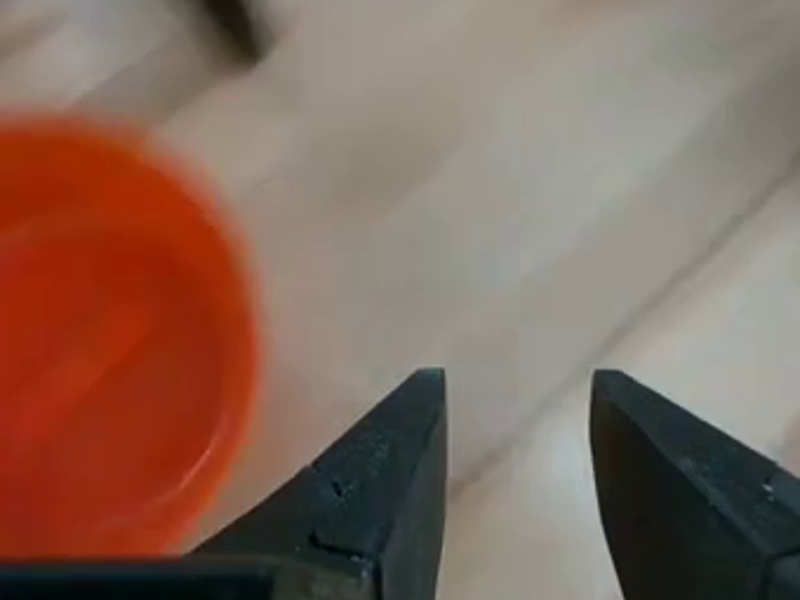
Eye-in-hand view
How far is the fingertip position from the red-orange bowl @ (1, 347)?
173 millimeters
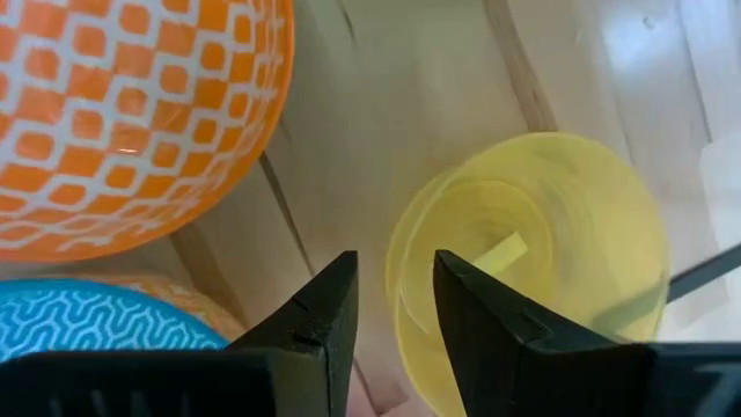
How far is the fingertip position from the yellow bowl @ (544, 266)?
116 millimeters
